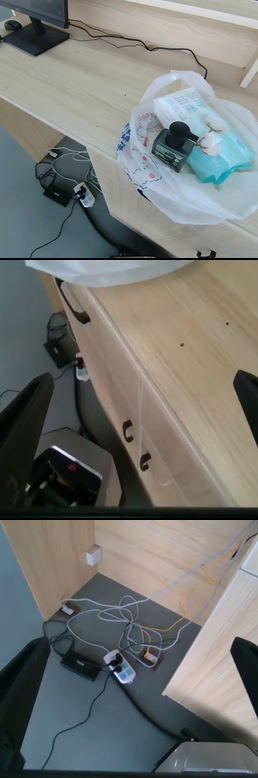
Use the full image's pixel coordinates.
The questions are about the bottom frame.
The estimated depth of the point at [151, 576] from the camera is 116.0cm.
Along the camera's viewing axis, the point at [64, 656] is 108.1cm out.
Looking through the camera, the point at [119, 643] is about 115.2cm away.
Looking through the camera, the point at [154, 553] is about 105.4cm away.
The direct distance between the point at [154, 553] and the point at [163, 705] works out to 67.0cm.
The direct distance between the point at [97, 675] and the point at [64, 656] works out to 17.4cm.
